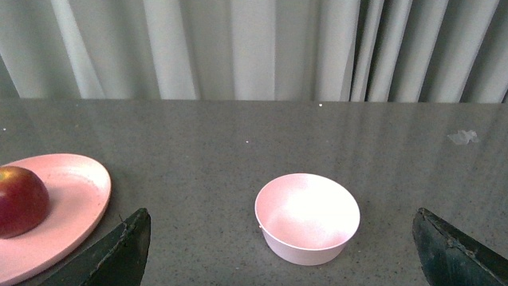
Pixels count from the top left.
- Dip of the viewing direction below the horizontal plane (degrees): 33
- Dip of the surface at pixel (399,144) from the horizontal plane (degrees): 0
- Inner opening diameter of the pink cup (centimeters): 11.8
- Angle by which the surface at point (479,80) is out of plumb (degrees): 5
